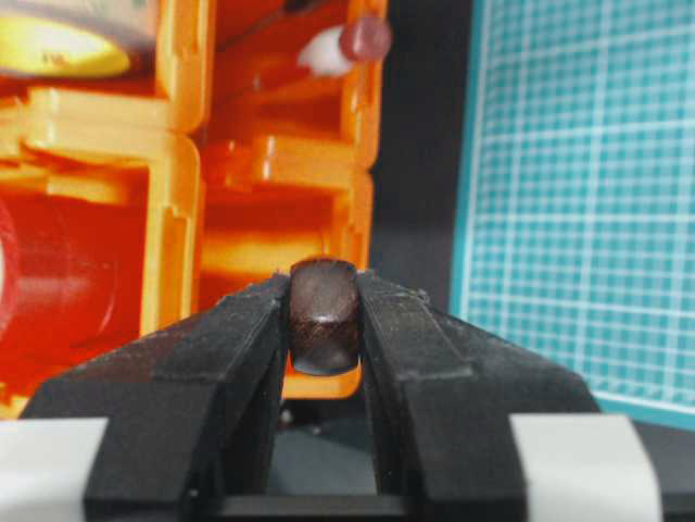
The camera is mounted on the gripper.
- How much distance separates the camera from the spot at pixel x=618, y=186?
(1) 2.504 metres
(2) 0.733 metres
(3) 1.354 metres
(4) 0.396 metres
- 4
- Which one is farther, camera-wise: the spot at pixel x=458, y=203 or the spot at pixel x=189, y=248?
(1) the spot at pixel x=458, y=203
(2) the spot at pixel x=189, y=248
- 1
- Does the gap between the lens and the spot at pixel x=76, y=131 exceed 0.1 metres?
(1) Yes
(2) No
- 1
- The spot at pixel x=73, y=349 is less than 0.39 metres from camera, true?
(1) No
(2) Yes
- 2
- how far is the spot at pixel x=458, y=203 from the spot at pixel x=618, y=186 in real life
(1) 0.107 metres
(2) 0.227 metres
- 1
- need distance the spot at pixel x=73, y=349 to the spot at pixel x=76, y=131
(1) 0.042 metres
(2) 0.063 metres
(3) 0.093 metres
(4) 0.139 metres
- 3
- I'm wondering how far the spot at pixel x=189, y=248 is from the spot at pixel x=81, y=124.
(1) 0.038 metres
(2) 0.057 metres
- 2
